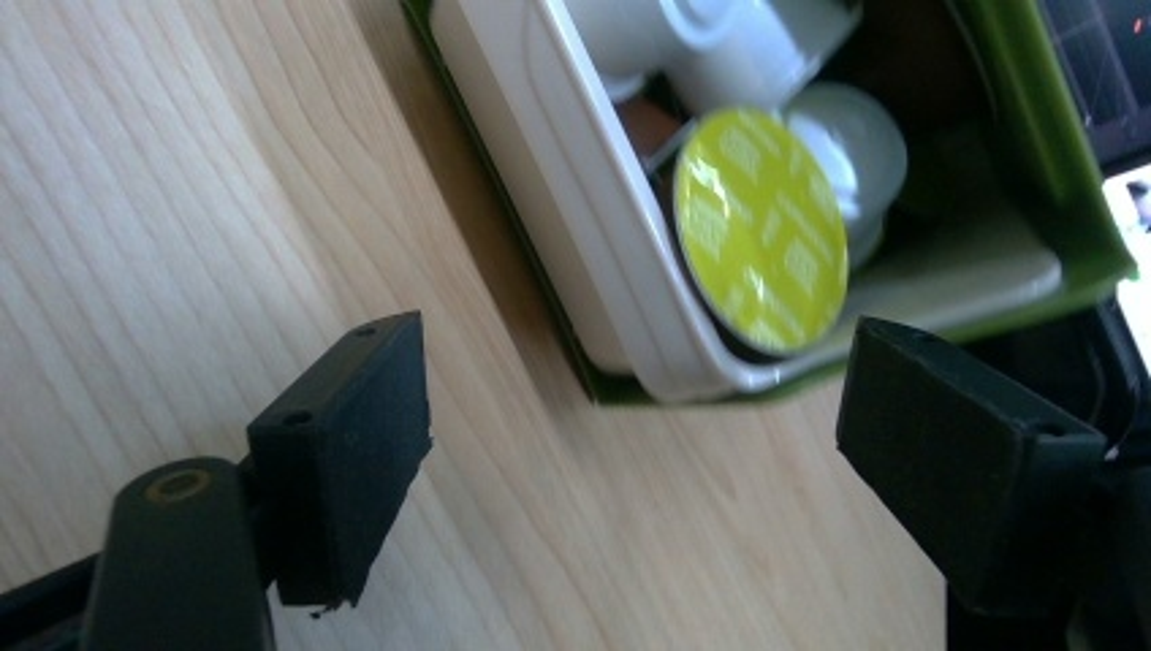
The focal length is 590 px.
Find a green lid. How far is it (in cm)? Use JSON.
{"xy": [756, 210], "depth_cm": 12.2}
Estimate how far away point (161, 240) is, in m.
0.105
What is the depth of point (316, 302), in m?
0.124
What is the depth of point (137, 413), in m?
0.095
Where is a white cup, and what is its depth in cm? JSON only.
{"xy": [780, 39], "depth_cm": 13.8}
